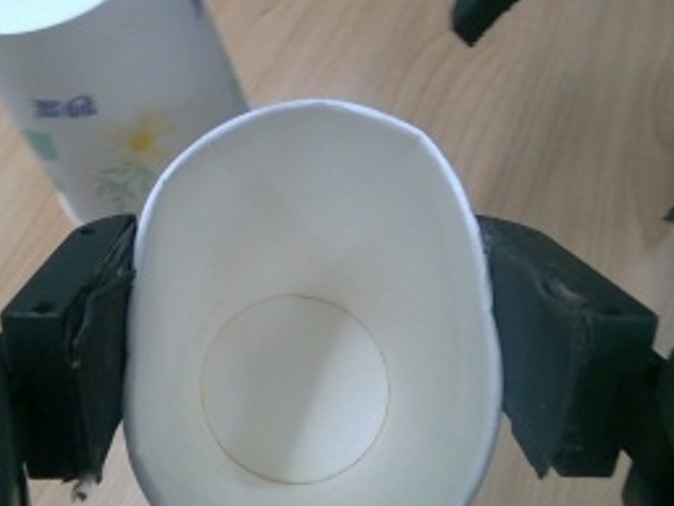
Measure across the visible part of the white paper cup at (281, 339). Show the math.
Actual size ≈ 6.0 cm
Endpoints: (129, 339), (496, 339)
Size in the image = 496 - 129 = 367 px
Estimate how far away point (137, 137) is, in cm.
13.9
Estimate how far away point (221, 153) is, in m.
0.10
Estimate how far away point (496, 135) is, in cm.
28.9
